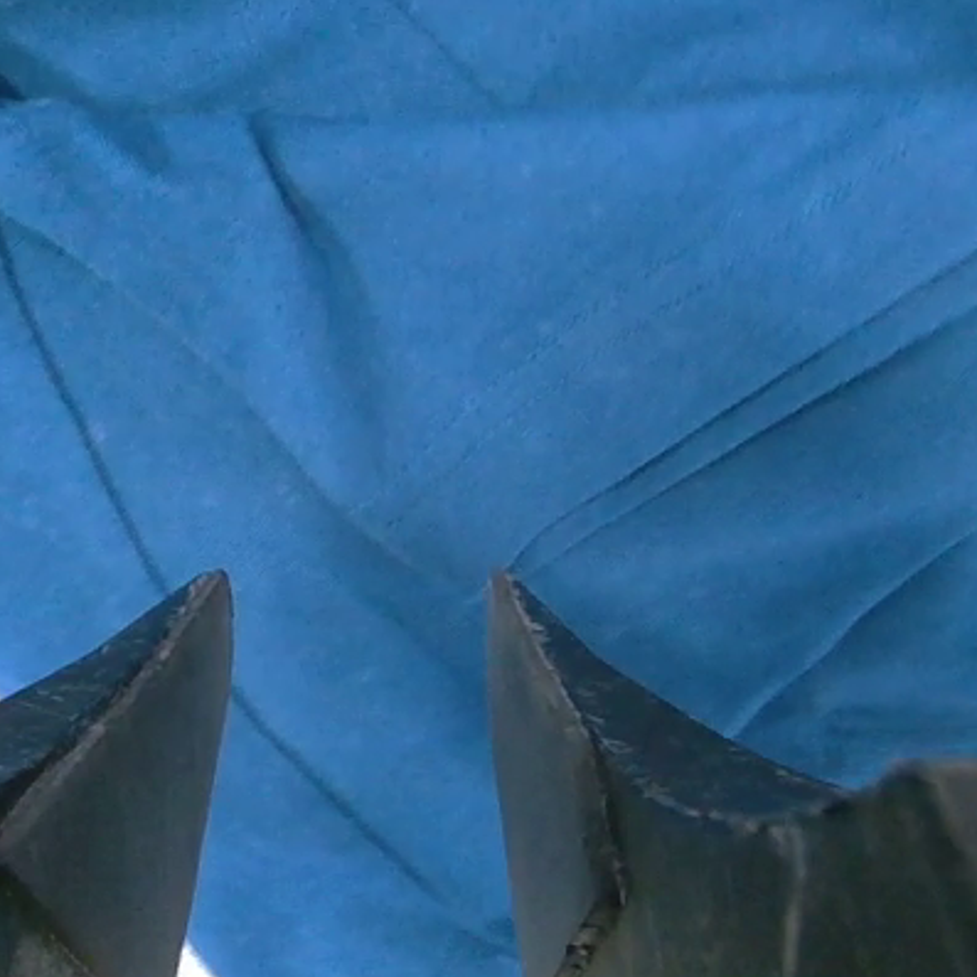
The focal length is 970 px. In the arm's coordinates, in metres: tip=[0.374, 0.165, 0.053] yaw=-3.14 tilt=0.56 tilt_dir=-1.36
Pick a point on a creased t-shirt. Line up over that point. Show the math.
Creased t-shirt: at (394, 188)
Going straight down, the gripper lands at: (383, 522)
Gap right in the image ~ 0.002 m
Gap up in the image ~ 0.060 m
Image right, in the arm's axes = (cos(yaw), sin(yaw)) = (cos(-3.14), sin(-3.14)) = (-1.000, -0.002)
Image up, in the arm's axes = (-sin(yaw), cos(yaw)) = (0.002, -1.000)
Move = gap right * image right + gap up * image up = 0.002 * (-1.000, -0.002) + 0.060 * (0.002, -1.000) = (-0.002, -0.060) m
Goal = tip + move = (0.374, 0.165) + (-0.002, -0.060) = (0.372, 0.105) m
Distance to move = sqrt((-0.002)**2 + (-0.060)**2) = 0.060 m
Lined up before moving (within 0.02 m)? 0.060 >= 0.02, so no
